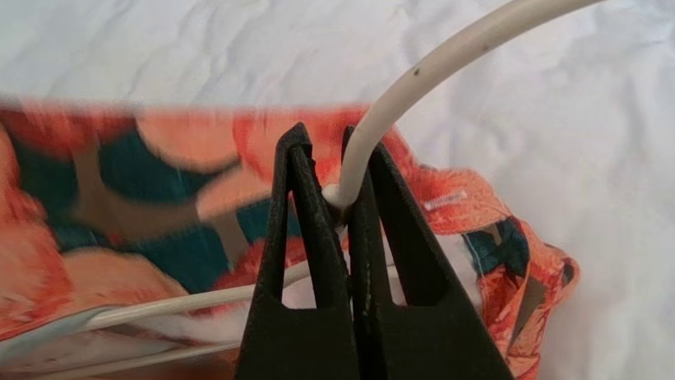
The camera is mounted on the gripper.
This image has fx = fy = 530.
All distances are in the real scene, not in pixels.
Q: distance between point (365,48) and point (156,103)? Tell me briefly. Answer: 0.186m or so.
How far apart, point to point, are point (494,90) and point (496,67)? Answer in a sentence. Answer: I get 0.021m.
Estimate the distance between the camera and point (156,103). Tell me briefly. Answer: Maybe 0.445m.
Tell me the distance from the camera to point (496,67). Answer in a sentence. Answer: I'd estimate 0.427m.
How far do you reckon point (219,99) is from point (322,20)? Tell me briefly. Answer: Somewhere around 0.115m.
How far does point (219,99) lie from the point of view of this shot? Tell me briefly. Answer: Somewhere near 0.442m.
